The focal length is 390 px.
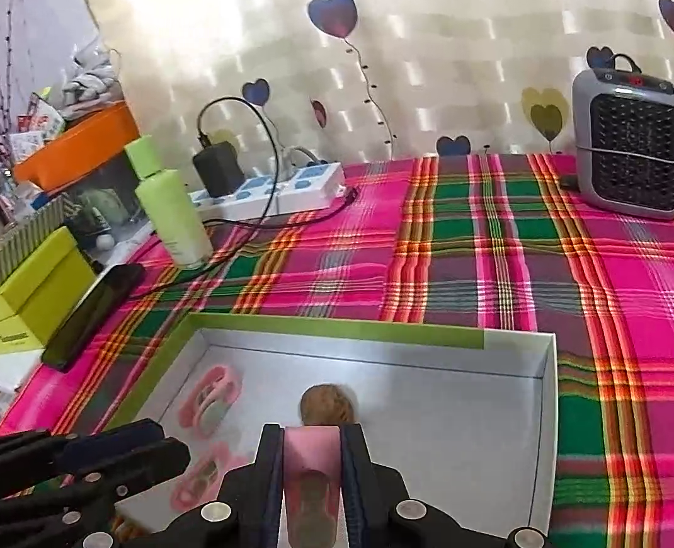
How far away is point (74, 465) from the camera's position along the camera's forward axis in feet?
0.44

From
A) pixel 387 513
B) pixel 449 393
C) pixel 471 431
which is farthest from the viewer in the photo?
pixel 449 393

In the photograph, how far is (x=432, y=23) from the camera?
1.296ft

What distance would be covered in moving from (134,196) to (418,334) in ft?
1.84

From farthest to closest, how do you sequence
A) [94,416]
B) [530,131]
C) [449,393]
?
[530,131]
[94,416]
[449,393]

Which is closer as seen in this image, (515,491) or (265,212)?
(515,491)

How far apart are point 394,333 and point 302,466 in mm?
118

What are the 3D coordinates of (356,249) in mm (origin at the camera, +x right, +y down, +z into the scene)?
(17, -22, 344)

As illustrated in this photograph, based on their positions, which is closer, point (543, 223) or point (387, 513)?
point (387, 513)

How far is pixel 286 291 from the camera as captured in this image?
0.32m

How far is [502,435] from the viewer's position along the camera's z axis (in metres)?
0.17

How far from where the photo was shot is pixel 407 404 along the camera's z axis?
0.658 ft

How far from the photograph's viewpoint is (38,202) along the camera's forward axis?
510 mm

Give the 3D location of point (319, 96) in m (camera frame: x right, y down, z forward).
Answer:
(-0.020, -0.252, 0.505)

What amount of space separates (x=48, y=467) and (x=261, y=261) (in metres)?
0.26

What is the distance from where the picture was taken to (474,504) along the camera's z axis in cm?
14.5

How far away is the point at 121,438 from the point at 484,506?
176mm

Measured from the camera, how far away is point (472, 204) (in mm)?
359

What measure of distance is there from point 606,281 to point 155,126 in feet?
2.08

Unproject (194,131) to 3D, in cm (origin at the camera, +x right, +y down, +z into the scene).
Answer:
(-22.9, -24.4, 58.5)

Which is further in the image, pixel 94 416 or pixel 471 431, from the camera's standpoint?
pixel 94 416

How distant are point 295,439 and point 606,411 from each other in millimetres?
169

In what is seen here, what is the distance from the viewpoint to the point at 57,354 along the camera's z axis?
0.34 metres
